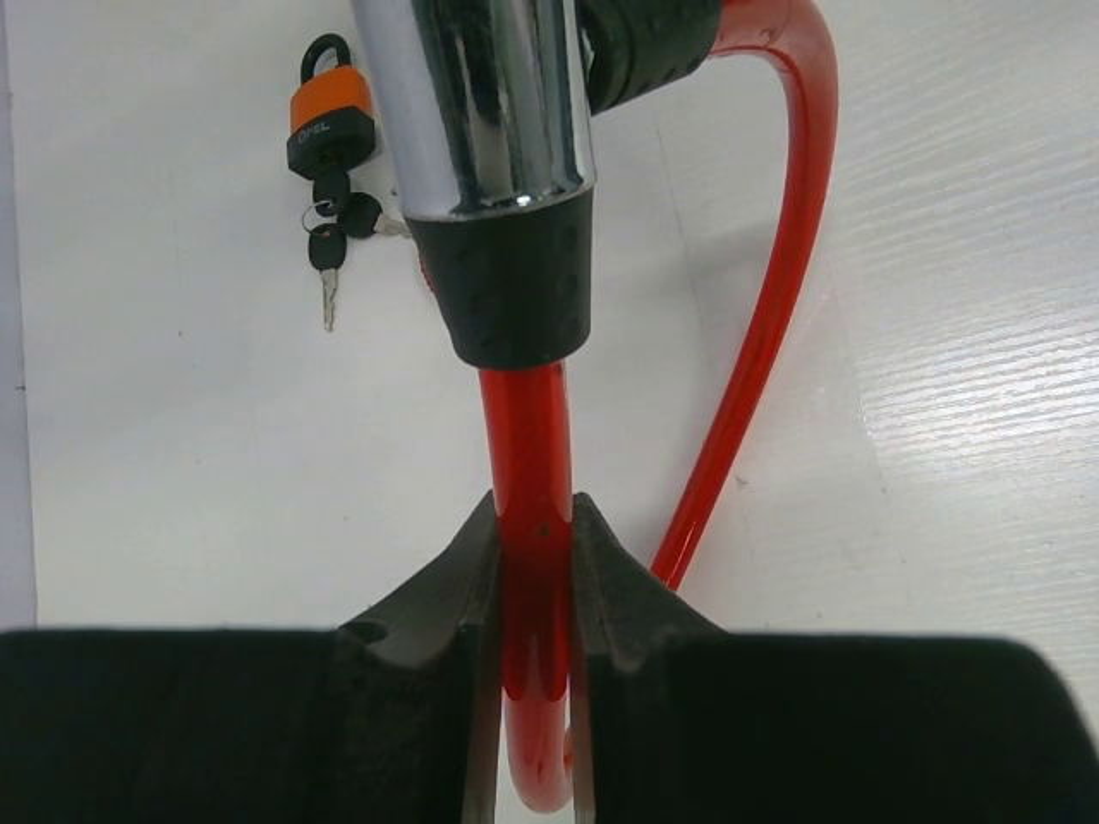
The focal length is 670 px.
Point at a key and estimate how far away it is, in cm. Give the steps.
Location: (327, 239)
Edges: (327, 224), (327, 330)
Size in pixels = 330 - 224 = 106 px
Real size ≈ 5.4 cm
Depth = focal length * real size / size in pixels = 670 * 5.4 / 106 = 34.1 cm
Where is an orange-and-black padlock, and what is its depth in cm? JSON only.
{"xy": [333, 136], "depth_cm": 31.4}
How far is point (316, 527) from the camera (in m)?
0.331
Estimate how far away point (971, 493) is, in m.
0.211
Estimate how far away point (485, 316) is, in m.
0.082
